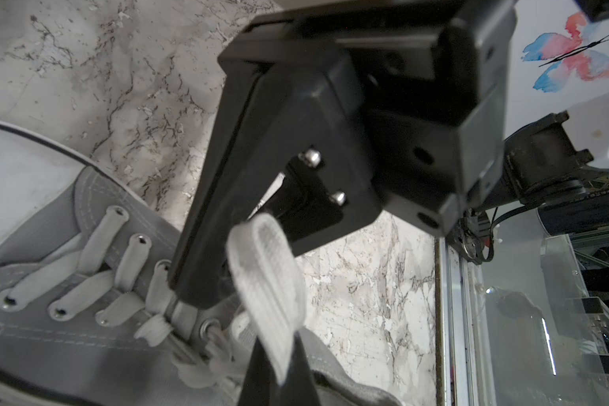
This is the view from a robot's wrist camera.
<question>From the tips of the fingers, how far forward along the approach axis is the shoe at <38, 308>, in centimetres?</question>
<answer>1.1 centimetres</answer>
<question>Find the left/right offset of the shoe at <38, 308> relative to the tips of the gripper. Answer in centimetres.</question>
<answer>Left by 9.2 centimetres</answer>
